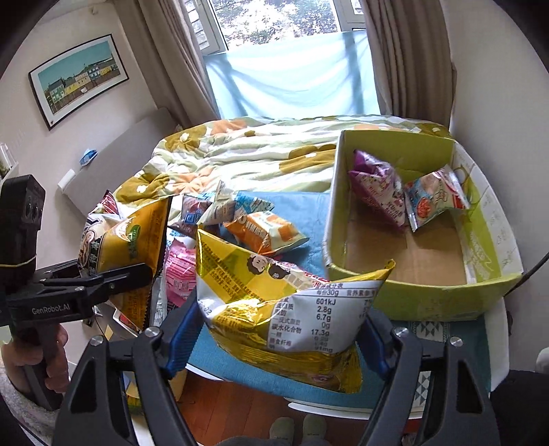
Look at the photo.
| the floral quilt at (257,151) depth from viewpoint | 103.6 cm |
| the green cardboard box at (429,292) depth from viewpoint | 15.4 cm |
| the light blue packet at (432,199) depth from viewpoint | 27.9 cm |
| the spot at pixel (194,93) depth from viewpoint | 126.7 cm |
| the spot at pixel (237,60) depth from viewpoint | 119.8 cm |
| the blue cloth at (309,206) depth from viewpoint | 44.0 cm |
